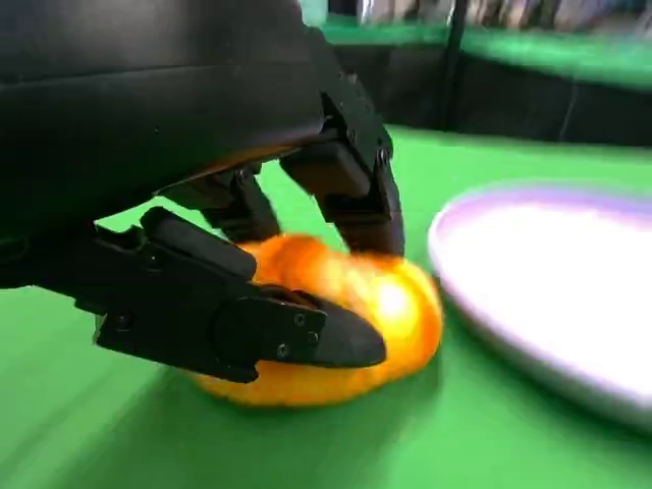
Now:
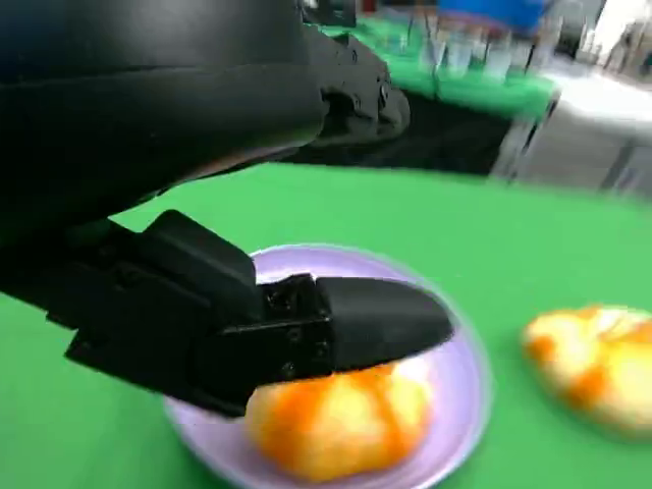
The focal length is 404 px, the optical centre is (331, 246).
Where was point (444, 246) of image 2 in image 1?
out of view
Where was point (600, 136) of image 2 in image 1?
out of view
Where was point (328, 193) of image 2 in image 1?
[561, 169]
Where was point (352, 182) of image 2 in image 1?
[590, 163]
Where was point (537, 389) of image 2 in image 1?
out of view
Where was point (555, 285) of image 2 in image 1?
out of view
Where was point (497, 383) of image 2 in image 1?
out of view
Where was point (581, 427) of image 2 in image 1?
out of view
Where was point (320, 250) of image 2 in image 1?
[581, 192]
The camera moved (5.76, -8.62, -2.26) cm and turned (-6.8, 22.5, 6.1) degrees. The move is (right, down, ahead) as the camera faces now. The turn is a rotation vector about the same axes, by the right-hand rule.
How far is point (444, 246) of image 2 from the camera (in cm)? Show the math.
Same point in image 1: out of view, so can't triangulate
Estimated depth ≈ 42.0 cm
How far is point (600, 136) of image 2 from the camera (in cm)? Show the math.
Same point in image 1: out of view, so can't triangulate
Estimated depth ≈ 104.7 cm
